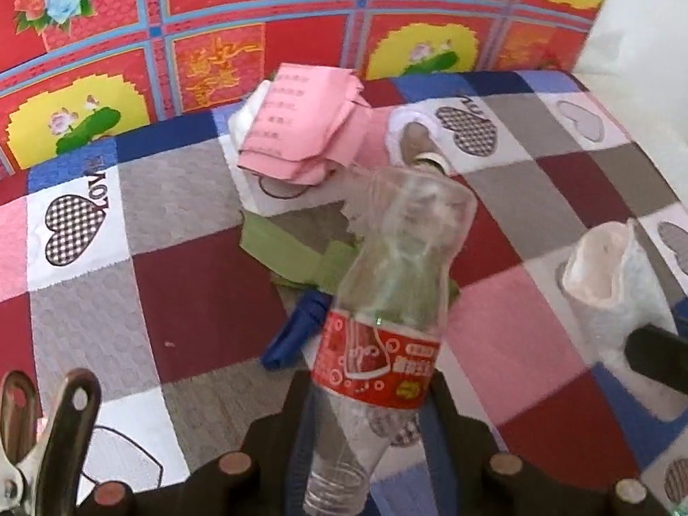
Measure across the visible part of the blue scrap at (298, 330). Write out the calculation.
True span: about 4.6 cm
Edges: (274, 370), (322, 292)
Span in pixels = sqrt((322 - 274)^2 + (370 - 292)^2) = 92 px
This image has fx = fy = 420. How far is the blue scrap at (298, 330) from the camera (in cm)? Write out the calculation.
Distance from the camera = focal length * true span / span in pixels = 420 * 4.6 / 92 = 21.0 cm
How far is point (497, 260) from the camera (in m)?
0.251
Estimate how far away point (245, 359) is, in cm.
20.0
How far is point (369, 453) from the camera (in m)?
0.107
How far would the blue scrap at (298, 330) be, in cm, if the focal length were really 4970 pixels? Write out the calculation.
Distance from the camera = focal length * true span / span in pixels = 4970 * 4.6 / 92 = 248.5 cm
